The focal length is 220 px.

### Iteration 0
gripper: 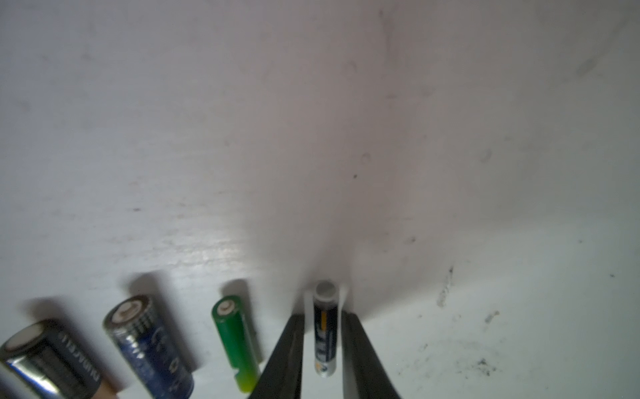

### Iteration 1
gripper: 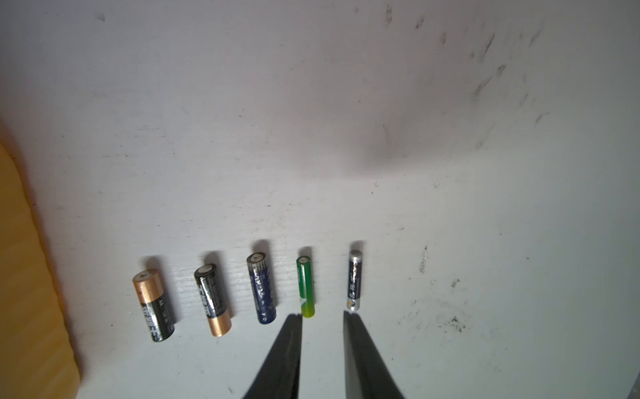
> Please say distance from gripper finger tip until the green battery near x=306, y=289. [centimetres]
I estimate 6.3 cm.
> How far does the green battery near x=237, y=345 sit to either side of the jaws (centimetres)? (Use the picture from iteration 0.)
Probably 3.1 cm left.
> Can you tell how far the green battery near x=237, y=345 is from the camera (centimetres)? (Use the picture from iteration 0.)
It's about 8.2 cm away.
